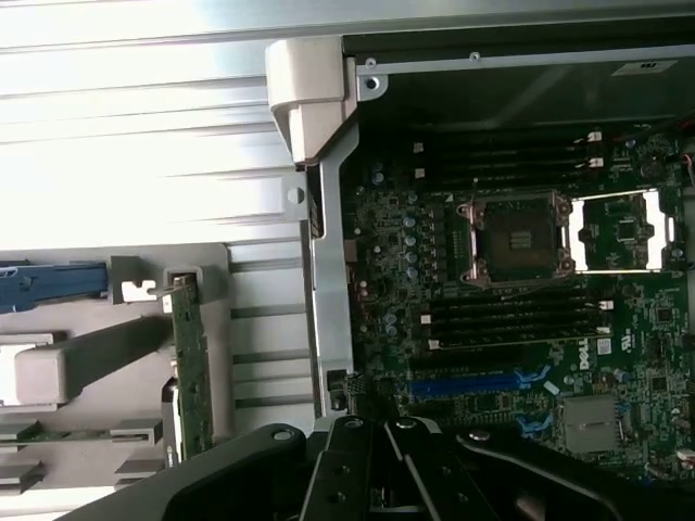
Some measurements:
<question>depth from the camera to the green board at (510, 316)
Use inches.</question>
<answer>around 13.9 in</answer>
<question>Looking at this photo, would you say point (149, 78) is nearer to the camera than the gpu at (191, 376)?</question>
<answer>no</answer>
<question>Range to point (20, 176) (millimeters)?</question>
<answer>around 367 mm</answer>
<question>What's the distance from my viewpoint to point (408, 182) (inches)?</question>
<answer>around 13.8 in</answer>
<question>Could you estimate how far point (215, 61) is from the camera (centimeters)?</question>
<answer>around 36.3 cm</answer>
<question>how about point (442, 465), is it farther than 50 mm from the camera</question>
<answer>yes</answer>
